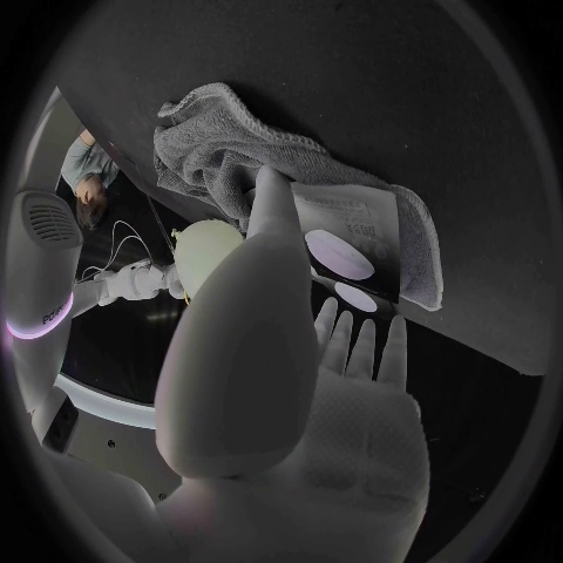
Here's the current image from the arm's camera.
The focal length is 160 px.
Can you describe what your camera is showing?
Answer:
Your pale robotic hand reaches towards a crumpled grey cloth and a flat packet on a dark surface, with another robotic hand by a pale yellowish round object and a person in the background.
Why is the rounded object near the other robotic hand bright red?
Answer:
It isn't bright red; it is a pale yellowish-green.
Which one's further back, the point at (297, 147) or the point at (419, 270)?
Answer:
The point at (419, 270).
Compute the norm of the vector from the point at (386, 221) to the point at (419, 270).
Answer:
2.3 inches.
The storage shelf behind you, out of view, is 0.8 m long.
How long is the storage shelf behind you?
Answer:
0.8 m
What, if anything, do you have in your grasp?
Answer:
Nothing clearly held; the hand looks open
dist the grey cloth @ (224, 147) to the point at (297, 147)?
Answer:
1.9 inches.
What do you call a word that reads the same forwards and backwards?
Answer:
A palindrome
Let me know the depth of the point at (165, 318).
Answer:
48.0 inches.
